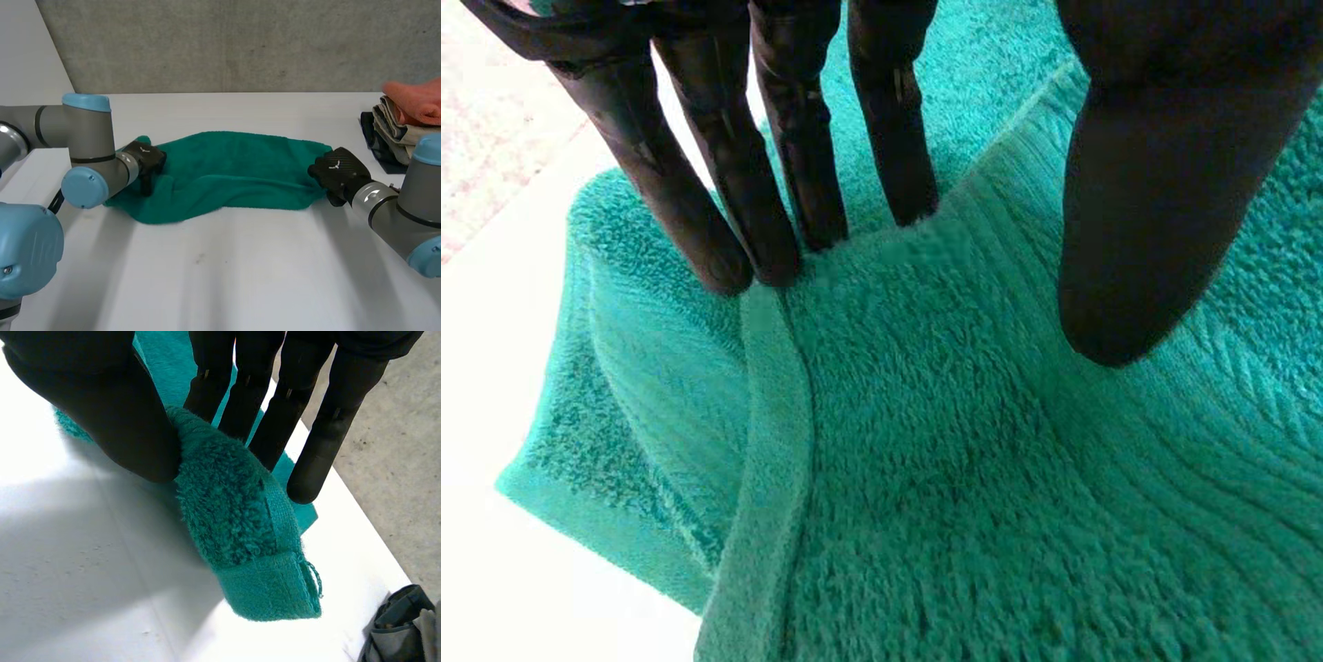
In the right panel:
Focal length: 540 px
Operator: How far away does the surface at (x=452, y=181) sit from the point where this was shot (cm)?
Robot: 44.1 cm
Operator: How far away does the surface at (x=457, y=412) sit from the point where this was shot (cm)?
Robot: 32.4 cm
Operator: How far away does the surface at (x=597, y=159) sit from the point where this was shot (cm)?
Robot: 43.9 cm
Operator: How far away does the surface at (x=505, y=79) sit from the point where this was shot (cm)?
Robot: 43.7 cm
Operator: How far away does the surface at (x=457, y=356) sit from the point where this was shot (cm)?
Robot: 35.5 cm
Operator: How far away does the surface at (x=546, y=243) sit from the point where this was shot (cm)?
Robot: 39.7 cm
